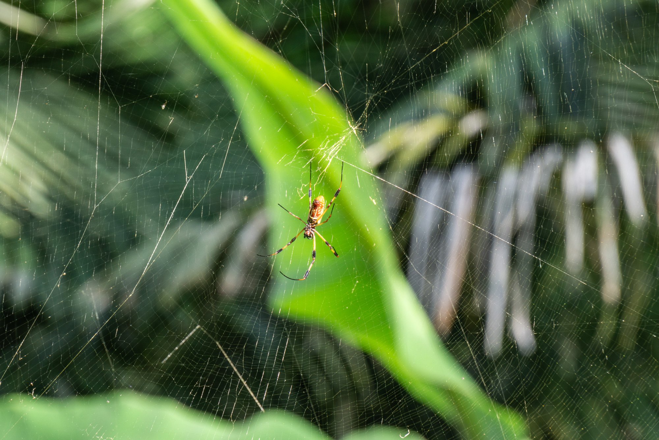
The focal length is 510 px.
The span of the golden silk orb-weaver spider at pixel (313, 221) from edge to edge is 47mm.
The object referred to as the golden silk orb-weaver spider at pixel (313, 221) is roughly 75mm long.
